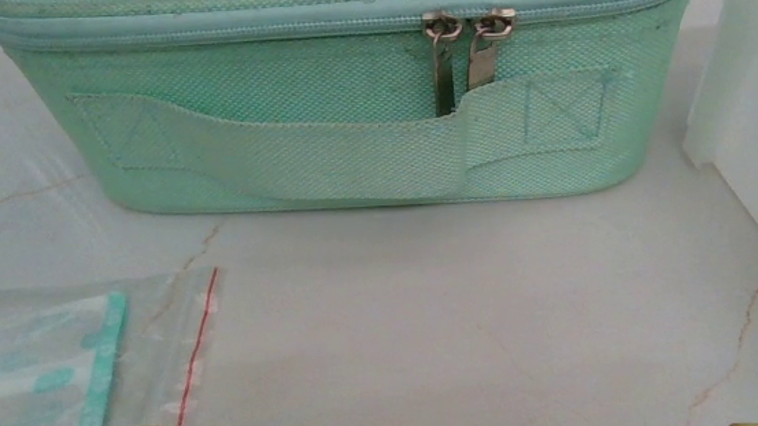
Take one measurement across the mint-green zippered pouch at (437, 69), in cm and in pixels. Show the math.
Actual span ≈ 22.6 cm
Edge pixels: (21, 69), (668, 69)
Apparent span = 668 − 21 = 647 px
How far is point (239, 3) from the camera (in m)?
0.162
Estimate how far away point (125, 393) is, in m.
0.176
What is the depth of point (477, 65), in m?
0.167
